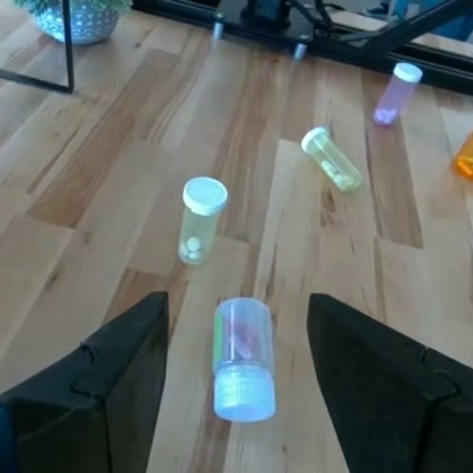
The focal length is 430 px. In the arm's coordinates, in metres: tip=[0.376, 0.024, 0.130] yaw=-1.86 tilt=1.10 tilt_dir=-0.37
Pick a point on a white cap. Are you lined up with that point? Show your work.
White cap: pixel (206, 192)
Going straight down, the gripper lands at: (185, 470)
Offset right in the image ≈ 0.001 m
Offset up in the image ≈ 0.136 m
Image right, in the arm's axes = (cos(yaw), sin(yaw)) = (cos(-1.86), sin(-1.86)) = (-0.285, -0.958)
Image up, in the arm's axes = (-sin(yaw), cos(yaw)) = (0.958, -0.285)
Move = offset right × image right + offset up × image up = 0.001 × (-0.285, -0.958) + 0.136 × (0.958, -0.285) = (0.130, -0.040) m
New position = tip + move = (0.376, 0.024) + (0.130, -0.040) = (0.506, -0.016) m
Length of the move = √(0.130² + (-0.040)²) = 0.136 m
Lined up (within 0.02 m)? 0.136 ≥ 0.02, so no
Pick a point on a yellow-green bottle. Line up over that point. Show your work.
Yellow-green bottle: pixel (340, 171)
Going straight down, the gripper lands at: (185, 470)
Offset right in the image ≈ 0.130 m
Offset up in the image ≈ 0.244 m
Image right, in the arm's axes = (cos(yaw), sin(yaw)) = (cos(-1.86), sin(-1.86)) = (-0.285, -0.958)
Image up, in the arm's axes = (-sin(yaw), cos(yaw)) = (0.958, -0.285)
Move = offset right × image right + offset up × image up = 0.130 × (-0.285, -0.958) + 0.244 × (0.958, -0.285) = (0.197, -0.194) m
New position = tip + move = (0.376, 0.024) + (0.197, -0.194) = (0.573, -0.170) m
Length of the move = √(0.197² + (-0.194)²) = 0.276 m
Lined up already (within 0.02 m)? 0.276 ≥ 0.02, so no
